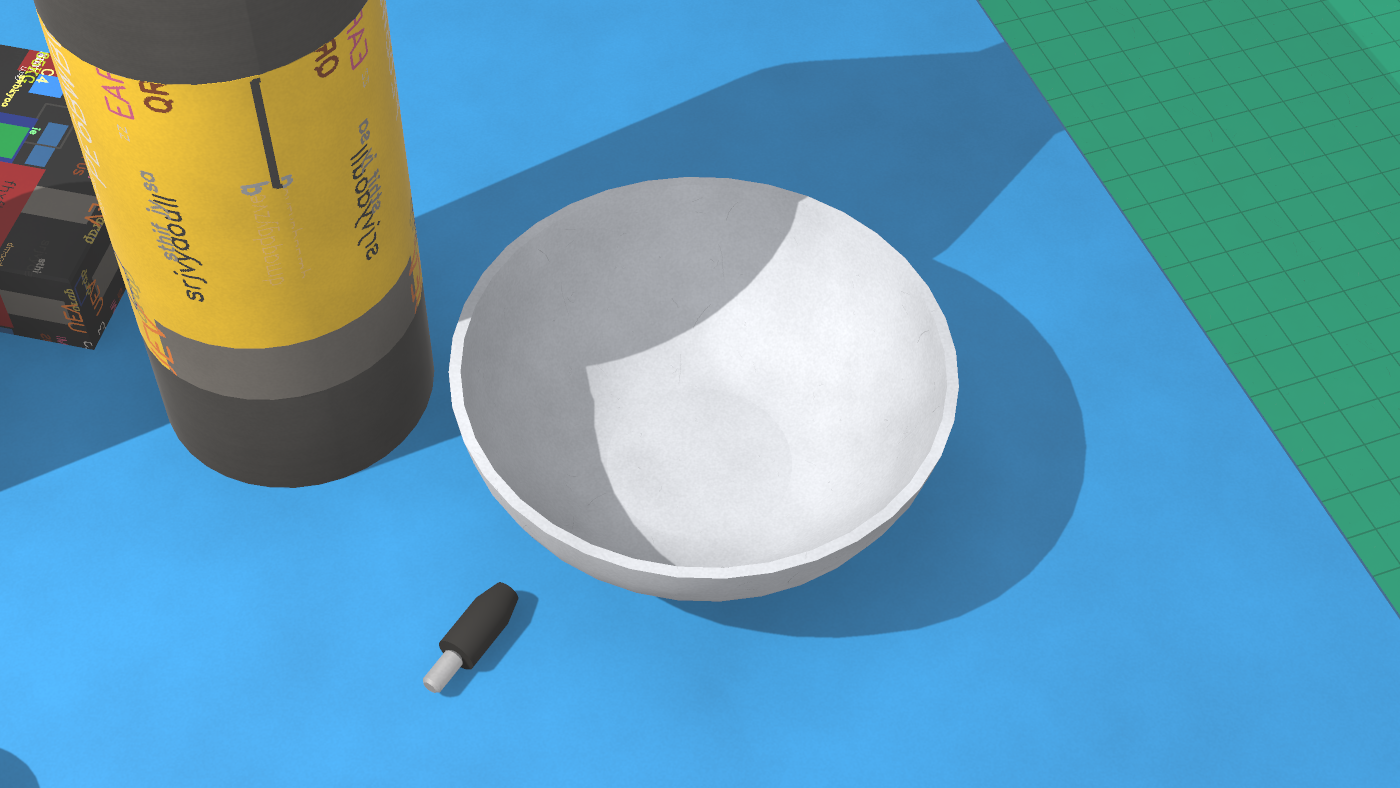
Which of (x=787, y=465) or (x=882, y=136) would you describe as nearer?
(x=787, y=465)

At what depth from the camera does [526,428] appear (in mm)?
518

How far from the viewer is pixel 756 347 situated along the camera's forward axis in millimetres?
546

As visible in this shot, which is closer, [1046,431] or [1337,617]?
[1337,617]

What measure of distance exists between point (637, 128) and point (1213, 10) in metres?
1.493

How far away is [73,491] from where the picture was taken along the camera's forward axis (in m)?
0.520

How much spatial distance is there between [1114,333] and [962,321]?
0.147ft

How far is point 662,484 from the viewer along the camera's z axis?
522 millimetres

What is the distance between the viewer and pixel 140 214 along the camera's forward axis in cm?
44.3

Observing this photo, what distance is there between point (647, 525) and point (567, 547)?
58mm

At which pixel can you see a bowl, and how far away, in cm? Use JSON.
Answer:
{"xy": [703, 386], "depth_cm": 54.3}

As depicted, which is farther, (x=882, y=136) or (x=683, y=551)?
(x=882, y=136)

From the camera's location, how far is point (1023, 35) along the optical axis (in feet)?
6.343

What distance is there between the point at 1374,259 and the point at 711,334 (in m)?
1.367

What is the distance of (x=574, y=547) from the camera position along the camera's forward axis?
45.7cm

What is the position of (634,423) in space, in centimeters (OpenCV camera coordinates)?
(-1.8, 0.8, 53.5)

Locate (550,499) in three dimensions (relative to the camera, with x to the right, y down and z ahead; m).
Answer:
(-0.040, 0.028, 0.509)

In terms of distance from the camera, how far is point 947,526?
1.711 ft
